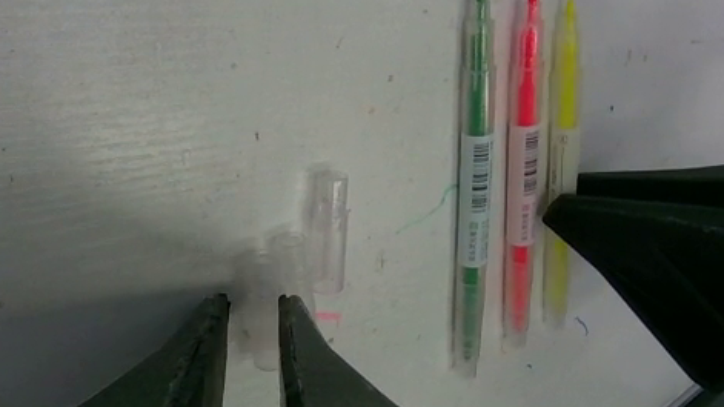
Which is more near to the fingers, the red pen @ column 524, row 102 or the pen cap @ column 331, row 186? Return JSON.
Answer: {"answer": "pen cap"}
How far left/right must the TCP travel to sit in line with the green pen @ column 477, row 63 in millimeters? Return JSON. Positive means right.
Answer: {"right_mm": 62}
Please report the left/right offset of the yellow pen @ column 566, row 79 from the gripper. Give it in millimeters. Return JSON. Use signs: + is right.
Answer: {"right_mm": 106}
